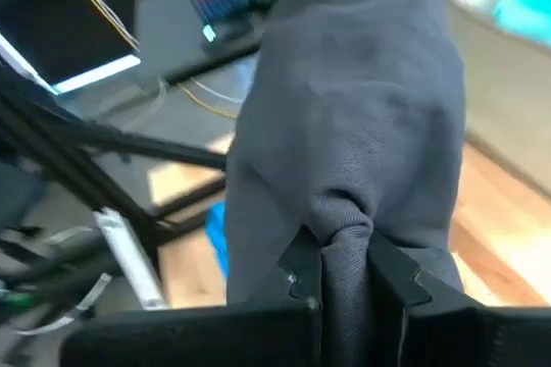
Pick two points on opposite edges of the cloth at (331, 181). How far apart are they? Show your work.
True size: about 8.9 cm
Opposite edges: (227, 180), (456, 184)
Size in pixels = sqrt((456 - 227)^2 + (184 - 180)^2) = 229 px
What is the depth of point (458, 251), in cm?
41.2
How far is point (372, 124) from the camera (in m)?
0.105
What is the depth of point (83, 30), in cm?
270.5
